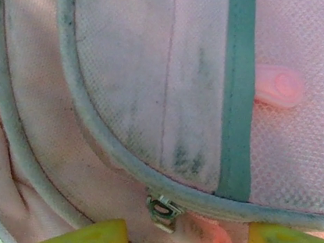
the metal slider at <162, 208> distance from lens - 9.3 centimeters
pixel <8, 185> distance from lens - 12.5 centimeters
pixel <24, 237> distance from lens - 12.5 centimeters
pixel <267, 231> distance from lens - 7.8 centimeters
